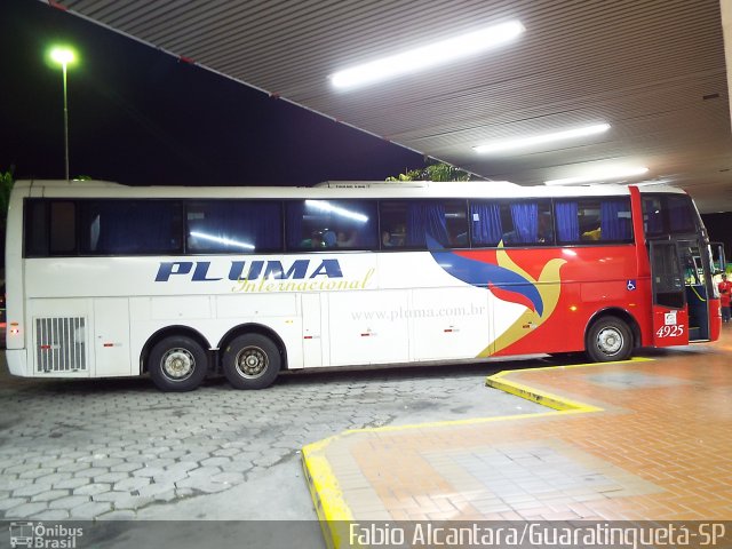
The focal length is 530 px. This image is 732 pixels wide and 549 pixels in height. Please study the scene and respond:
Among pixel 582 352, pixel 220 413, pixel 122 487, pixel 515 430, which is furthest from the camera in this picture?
pixel 582 352

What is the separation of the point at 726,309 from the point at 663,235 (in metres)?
8.90

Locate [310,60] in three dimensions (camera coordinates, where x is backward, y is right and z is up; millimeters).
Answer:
(-9398, -983, 3800)

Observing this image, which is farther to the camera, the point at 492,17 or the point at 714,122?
the point at 714,122

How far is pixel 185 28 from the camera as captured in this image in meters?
8.16

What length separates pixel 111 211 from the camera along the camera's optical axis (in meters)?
8.97

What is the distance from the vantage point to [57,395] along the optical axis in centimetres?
912

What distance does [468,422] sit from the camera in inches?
241

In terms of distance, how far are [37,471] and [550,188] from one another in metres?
9.40

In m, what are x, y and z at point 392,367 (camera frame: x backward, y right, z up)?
(-11.84, 0.60, -2.08)

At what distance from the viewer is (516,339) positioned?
10406 millimetres

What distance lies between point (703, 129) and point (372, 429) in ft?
42.9

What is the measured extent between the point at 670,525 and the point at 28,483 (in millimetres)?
5316

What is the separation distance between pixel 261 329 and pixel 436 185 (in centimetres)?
427

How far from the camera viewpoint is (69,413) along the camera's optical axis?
303 inches

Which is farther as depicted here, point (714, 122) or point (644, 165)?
point (644, 165)

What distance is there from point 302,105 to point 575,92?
19.2 feet

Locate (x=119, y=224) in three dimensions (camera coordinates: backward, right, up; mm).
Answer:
(-8961, -4164, 840)

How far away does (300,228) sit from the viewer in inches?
378

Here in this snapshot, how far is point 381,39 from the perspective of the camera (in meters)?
8.62

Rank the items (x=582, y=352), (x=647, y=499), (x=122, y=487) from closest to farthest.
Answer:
(x=647, y=499)
(x=122, y=487)
(x=582, y=352)

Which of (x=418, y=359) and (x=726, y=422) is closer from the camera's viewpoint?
(x=726, y=422)

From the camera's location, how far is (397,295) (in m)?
9.88
